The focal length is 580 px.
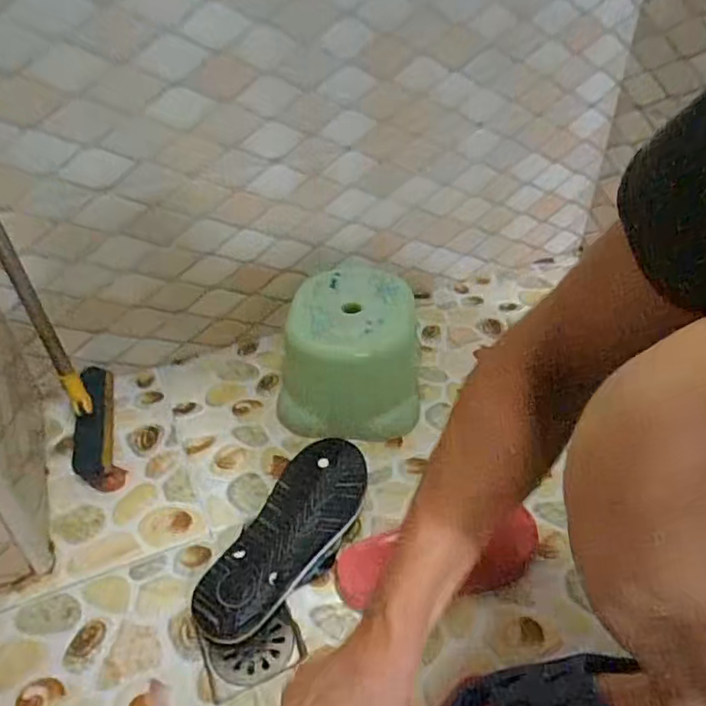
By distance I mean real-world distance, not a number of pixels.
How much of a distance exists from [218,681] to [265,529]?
15.6 cm

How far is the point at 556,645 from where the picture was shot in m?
0.584

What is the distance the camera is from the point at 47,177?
28.98 inches

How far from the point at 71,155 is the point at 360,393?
0.477 m

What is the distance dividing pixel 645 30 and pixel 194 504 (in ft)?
3.417

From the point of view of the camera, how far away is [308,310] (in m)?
0.815

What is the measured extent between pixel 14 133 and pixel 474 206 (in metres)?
0.714

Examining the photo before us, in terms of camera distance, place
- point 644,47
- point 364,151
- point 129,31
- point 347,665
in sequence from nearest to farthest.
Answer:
point 347,665 → point 129,31 → point 364,151 → point 644,47

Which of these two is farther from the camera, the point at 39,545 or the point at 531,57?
the point at 531,57

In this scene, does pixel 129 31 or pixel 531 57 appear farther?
pixel 531 57

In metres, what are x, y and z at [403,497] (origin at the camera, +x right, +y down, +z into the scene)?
(0.064, 0.183, 0.734)

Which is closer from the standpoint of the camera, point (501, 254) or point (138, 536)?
point (138, 536)

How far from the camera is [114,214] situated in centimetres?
79.3

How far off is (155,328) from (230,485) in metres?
0.300

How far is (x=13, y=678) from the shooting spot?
56.9 cm

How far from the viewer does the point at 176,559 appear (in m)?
0.673

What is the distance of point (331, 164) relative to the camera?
2.858 feet

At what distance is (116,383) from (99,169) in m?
0.323

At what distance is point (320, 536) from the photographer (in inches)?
25.74

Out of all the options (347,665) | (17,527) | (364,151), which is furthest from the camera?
(364,151)

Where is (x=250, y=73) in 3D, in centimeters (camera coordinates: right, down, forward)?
(-13.3, -36.2, 74.9)

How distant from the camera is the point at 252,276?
92.8 cm

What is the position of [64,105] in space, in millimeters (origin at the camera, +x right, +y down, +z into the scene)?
(-351, -301, 705)
